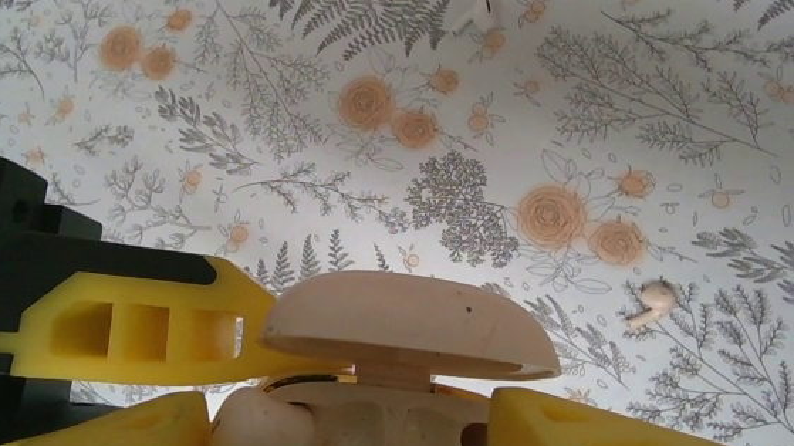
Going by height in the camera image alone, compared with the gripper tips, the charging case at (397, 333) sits higher.
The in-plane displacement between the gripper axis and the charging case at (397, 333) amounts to 0.7 centimetres right and 1.6 centimetres up.
